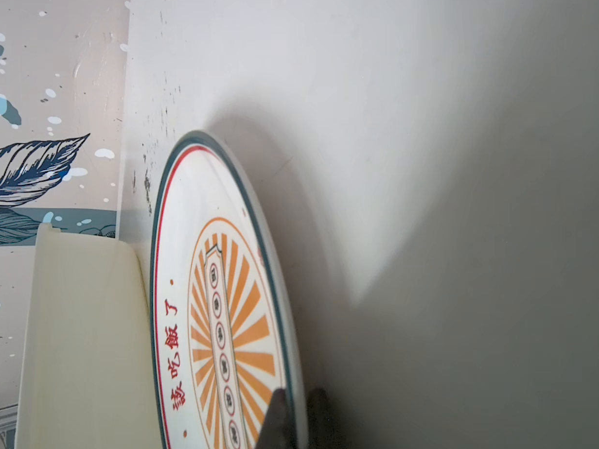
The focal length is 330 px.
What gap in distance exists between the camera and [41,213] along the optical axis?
0.554 m

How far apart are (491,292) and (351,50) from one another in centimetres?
6.1

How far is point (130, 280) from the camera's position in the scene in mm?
336

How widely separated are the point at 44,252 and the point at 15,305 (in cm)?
50.5

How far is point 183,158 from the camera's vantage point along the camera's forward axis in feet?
0.583

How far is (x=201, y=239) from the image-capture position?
17.7 centimetres

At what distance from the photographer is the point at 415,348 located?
70 mm

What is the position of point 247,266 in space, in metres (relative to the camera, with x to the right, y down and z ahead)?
(-0.020, 0.015, 0.130)

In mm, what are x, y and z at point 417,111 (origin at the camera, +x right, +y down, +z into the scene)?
(24, -22, 67)

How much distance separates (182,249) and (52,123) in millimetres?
419

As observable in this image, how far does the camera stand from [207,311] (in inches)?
6.73

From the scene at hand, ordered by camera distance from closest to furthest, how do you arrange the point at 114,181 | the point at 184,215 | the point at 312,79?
1. the point at 312,79
2. the point at 184,215
3. the point at 114,181

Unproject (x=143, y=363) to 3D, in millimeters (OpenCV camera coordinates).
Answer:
(-132, 110, 281)

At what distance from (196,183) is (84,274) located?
21.0cm

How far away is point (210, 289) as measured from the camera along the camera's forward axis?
167 millimetres

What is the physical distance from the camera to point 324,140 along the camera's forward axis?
9.2 centimetres

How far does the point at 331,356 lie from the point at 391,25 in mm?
80

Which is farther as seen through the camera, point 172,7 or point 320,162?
point 172,7

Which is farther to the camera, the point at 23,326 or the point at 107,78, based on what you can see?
the point at 23,326

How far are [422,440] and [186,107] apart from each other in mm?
204

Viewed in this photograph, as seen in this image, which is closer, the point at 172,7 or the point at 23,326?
the point at 172,7

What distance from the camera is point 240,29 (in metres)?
0.135

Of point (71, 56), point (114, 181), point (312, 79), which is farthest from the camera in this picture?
point (114, 181)
